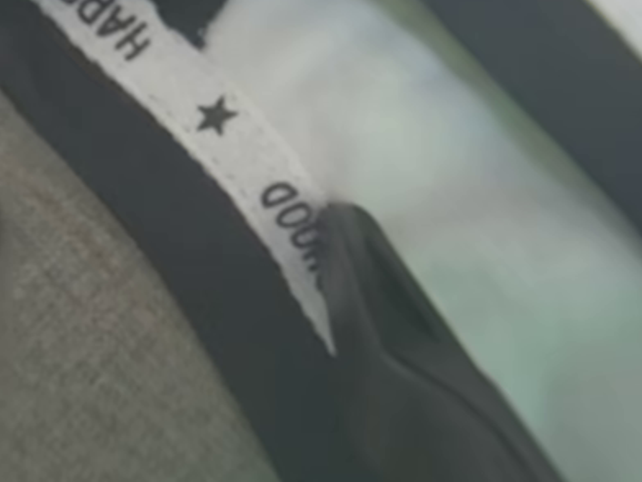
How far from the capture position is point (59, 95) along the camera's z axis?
0.299ft

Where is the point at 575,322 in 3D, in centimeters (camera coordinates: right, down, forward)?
(2.9, 0.9, 10.8)

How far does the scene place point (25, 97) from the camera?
91 millimetres

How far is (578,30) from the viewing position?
0.10m

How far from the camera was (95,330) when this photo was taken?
99 millimetres

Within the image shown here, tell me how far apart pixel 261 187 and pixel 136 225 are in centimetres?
1.6

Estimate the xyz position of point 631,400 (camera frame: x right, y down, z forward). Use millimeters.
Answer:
(35, 18, 109)

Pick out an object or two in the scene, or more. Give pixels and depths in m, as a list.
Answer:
- white neck tape (200, 113): 0.095 m

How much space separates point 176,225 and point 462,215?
1.37 inches

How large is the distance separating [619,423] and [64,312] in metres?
0.07

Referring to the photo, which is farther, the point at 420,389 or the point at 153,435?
the point at 153,435

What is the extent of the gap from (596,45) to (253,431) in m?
0.06

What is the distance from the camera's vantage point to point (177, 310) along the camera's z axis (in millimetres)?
101

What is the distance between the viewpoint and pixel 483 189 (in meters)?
0.10

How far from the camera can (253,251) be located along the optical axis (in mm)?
97

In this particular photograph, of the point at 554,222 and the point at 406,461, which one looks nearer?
the point at 406,461

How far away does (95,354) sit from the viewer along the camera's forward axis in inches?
3.90
